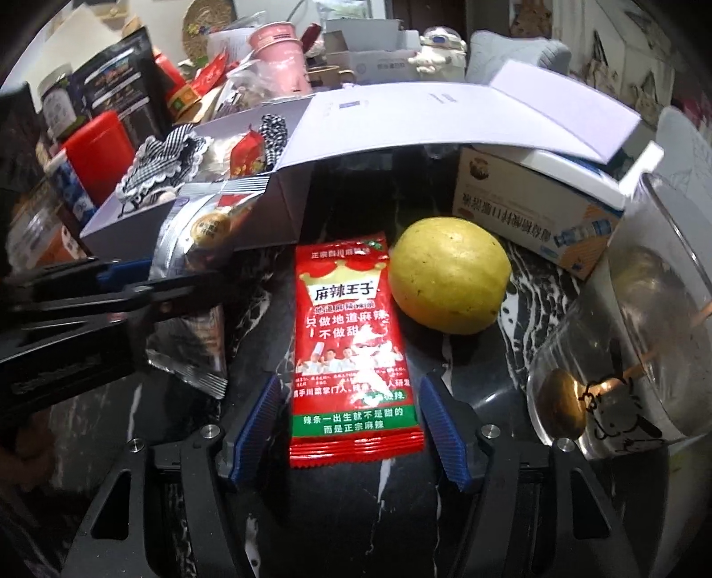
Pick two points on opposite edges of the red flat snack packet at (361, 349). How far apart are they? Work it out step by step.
Actual span ≈ 5.3 cm
Endpoints: (293, 360), (403, 343)
Apparent span = √((403 − 293)² + (360 − 343)²) = 111 px
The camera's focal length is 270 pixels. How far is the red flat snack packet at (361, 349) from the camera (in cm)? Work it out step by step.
Distance from the camera = focal length × actual span / apparent span = 270 × 5.3 / 111 = 12.9 cm
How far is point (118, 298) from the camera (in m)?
0.072
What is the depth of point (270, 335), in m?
0.149
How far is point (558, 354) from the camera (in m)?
0.088
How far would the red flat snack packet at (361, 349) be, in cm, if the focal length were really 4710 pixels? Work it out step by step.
Distance from the camera = focal length × actual span / apparent span = 4710 × 5.3 / 111 = 224.9 cm
